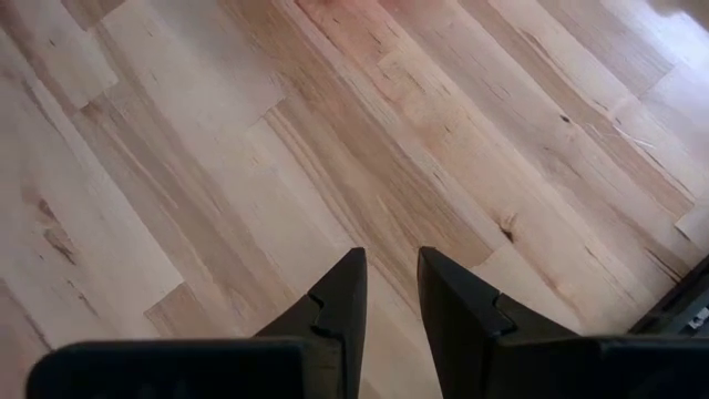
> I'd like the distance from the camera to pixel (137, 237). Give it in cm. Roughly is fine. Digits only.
24
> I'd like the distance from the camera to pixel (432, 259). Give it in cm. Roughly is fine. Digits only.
9
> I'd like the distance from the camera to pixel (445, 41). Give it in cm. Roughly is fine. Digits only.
26
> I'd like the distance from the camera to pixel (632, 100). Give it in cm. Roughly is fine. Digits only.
25
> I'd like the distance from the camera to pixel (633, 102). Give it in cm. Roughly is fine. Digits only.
25
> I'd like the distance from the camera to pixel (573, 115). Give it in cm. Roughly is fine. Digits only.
24
